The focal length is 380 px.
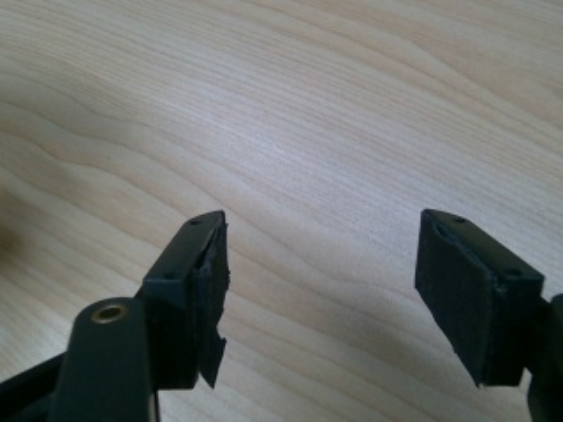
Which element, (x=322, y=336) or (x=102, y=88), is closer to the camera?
(x=322, y=336)

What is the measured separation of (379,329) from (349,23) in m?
0.142

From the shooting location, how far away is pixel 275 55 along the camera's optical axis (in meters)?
0.182

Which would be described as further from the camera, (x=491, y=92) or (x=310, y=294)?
(x=491, y=92)

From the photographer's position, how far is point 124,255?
5.97 inches

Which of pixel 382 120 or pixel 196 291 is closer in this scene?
pixel 196 291

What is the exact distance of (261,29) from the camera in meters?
0.189

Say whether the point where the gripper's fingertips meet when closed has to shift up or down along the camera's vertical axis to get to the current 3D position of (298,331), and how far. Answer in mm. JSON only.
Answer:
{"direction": "down", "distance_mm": 33}

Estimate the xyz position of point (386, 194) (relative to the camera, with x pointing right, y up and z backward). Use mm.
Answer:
(41, 7, -148)

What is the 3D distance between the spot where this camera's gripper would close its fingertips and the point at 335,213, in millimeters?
37

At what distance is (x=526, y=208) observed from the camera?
13.9 centimetres

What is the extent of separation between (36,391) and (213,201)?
10.0 cm

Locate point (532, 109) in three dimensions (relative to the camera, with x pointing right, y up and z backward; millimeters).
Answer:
(103, 42, -154)

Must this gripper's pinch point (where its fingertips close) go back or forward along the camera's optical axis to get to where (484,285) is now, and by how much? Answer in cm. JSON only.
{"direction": "back", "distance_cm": 4.4}

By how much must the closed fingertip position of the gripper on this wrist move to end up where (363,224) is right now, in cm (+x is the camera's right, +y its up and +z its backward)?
(2.0, 0.4, -3.3)

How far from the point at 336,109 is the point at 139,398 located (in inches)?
5.57

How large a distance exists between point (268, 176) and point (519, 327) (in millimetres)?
108

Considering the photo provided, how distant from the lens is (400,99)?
16.4 cm

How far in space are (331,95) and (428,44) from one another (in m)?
0.052

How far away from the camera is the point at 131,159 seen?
6.64 inches

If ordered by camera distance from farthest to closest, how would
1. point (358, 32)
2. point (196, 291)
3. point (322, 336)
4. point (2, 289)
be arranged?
point (358, 32), point (2, 289), point (322, 336), point (196, 291)

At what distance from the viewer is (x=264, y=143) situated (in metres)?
0.164

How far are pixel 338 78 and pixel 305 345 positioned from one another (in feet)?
0.378

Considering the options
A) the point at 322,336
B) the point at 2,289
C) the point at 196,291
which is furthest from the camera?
the point at 2,289

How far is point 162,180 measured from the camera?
0.163 meters

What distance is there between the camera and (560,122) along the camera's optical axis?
15.1 cm

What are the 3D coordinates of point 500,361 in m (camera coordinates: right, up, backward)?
(0.040, -0.028, -0.069)
